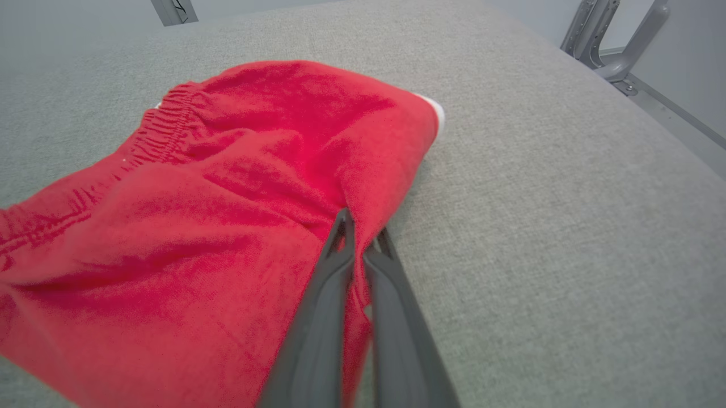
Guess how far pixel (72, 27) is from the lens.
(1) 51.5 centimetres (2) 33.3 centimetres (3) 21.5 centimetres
1
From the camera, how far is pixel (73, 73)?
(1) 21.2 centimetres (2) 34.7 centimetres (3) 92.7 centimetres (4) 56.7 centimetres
1
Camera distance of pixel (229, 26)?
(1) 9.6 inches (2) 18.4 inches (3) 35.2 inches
1
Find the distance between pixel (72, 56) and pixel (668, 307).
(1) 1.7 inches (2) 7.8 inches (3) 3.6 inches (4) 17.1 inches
4
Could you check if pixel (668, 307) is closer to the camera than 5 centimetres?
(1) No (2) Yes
1
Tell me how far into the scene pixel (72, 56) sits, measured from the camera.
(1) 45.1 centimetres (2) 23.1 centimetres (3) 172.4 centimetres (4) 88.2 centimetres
2
